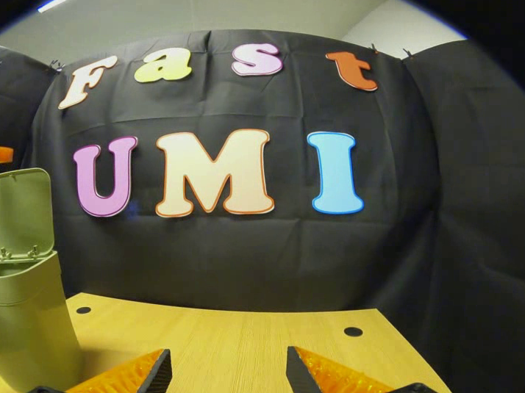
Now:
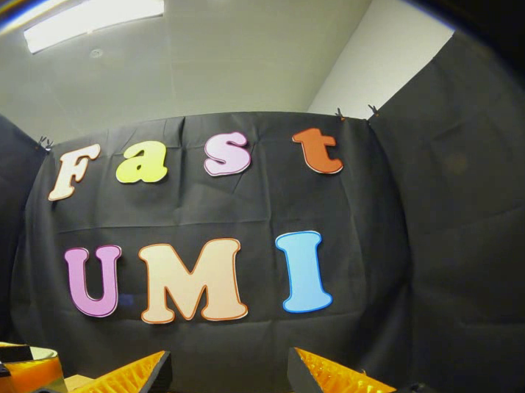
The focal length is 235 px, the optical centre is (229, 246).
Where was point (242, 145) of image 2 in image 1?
[273, 53]
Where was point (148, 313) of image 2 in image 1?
[164, 205]
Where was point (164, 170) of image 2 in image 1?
[188, 69]
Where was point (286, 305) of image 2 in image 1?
[315, 203]
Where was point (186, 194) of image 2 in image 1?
[211, 89]
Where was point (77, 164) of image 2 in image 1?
[91, 74]
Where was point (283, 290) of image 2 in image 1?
[313, 187]
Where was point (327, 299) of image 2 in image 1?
[359, 204]
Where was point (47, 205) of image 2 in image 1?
[56, 114]
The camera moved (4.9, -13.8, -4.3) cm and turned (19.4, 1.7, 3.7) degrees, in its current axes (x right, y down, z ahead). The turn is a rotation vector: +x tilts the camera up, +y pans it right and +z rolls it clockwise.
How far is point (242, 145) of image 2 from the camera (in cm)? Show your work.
Match in image 1: (273, 53)
Lens distortion: too large to triangulate
Estimated depth ≈ 89.3 cm
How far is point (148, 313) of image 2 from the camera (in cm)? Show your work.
Match in image 1: (164, 205)
Lens distortion: too large to triangulate
Estimated depth ≈ 72.2 cm
